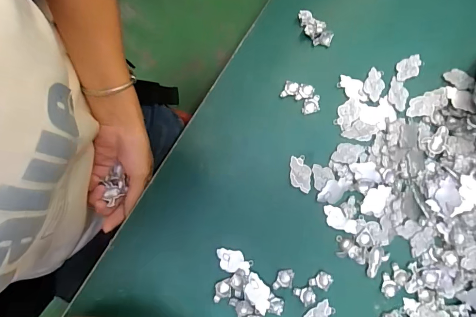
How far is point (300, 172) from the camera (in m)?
0.380
